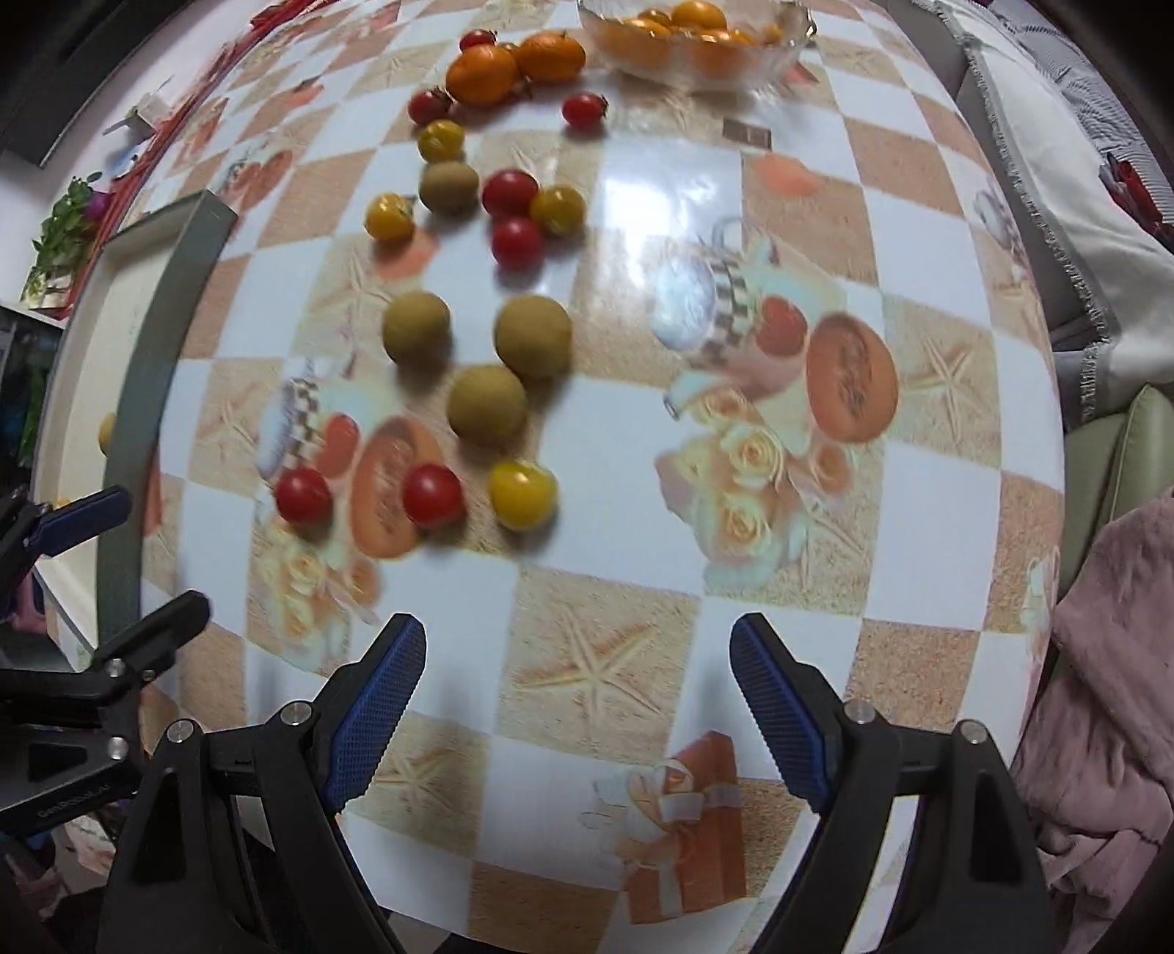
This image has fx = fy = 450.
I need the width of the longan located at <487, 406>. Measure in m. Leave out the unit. 0.026
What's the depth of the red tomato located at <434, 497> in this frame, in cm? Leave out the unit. 14.0
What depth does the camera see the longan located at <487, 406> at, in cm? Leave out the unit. 13.7
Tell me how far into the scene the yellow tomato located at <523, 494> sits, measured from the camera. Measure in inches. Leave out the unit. 5.4
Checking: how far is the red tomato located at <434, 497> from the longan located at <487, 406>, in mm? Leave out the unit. 34
